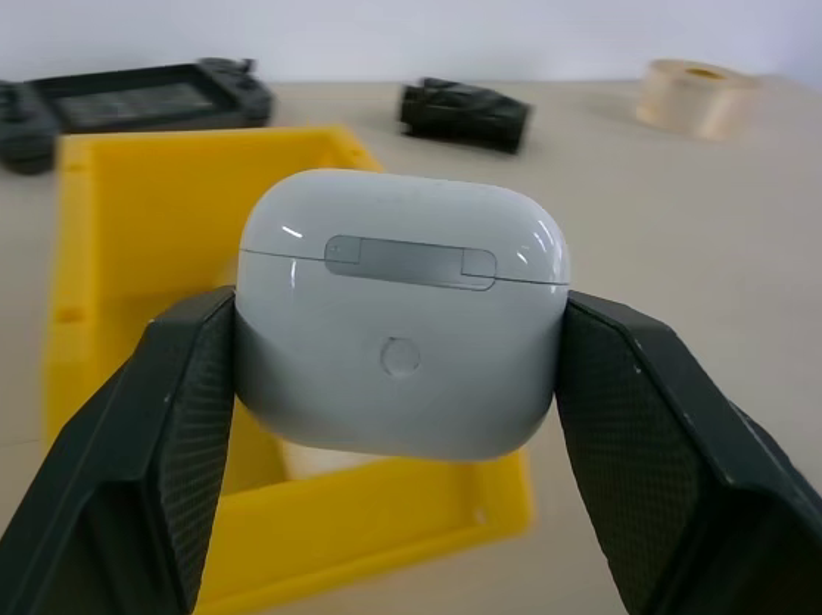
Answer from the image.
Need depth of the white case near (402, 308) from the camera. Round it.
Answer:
The camera is 9 cm from the white case near (402, 308).
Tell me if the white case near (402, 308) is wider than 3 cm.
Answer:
yes
